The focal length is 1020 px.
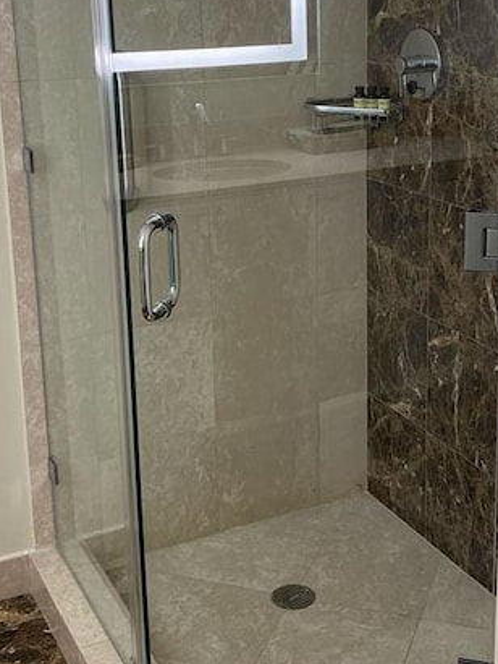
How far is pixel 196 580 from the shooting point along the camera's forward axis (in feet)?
7.28

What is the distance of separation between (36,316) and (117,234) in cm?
60

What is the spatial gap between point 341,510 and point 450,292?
1.92ft

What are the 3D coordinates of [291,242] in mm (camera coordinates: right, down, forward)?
(93, -195, 2207)

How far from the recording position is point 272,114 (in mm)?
2107

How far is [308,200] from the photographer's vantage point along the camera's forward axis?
218cm

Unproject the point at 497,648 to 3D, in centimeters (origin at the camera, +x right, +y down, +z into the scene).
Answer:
(40, 50, 168)

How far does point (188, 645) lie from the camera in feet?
7.01

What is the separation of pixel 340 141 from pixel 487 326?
0.52 metres

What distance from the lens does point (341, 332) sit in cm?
227

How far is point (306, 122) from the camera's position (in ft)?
7.00

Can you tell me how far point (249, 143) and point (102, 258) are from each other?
1.27 feet

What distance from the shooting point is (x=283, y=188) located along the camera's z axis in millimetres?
2172

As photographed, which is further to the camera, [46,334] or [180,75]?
[46,334]

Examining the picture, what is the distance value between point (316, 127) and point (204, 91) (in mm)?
257

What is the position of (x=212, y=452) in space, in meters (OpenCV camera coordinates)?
(-0.08, 0.26, 2.25)

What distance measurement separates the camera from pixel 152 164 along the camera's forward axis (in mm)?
1989

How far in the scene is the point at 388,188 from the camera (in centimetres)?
214

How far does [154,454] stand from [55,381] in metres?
0.46
